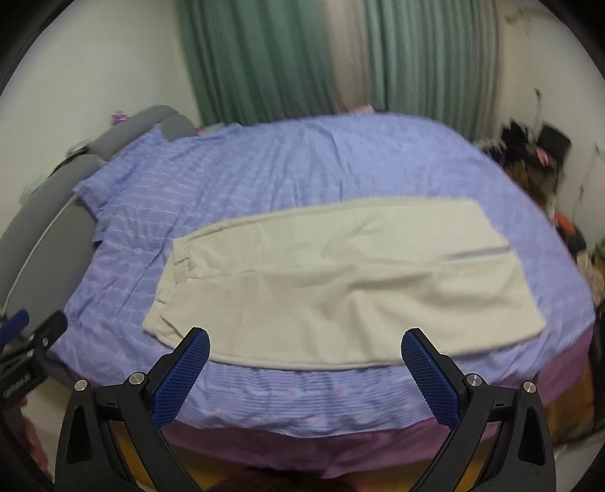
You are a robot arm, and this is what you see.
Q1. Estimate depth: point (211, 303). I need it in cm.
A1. 45.8 centimetres.

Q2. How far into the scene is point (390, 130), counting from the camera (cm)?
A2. 107.7 centimetres.

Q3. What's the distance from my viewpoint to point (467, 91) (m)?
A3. 1.523 metres.

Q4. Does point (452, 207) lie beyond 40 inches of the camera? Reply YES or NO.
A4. NO.

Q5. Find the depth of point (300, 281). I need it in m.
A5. 0.470 metres.

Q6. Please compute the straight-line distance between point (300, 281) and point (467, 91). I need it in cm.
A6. 272.8 centimetres.

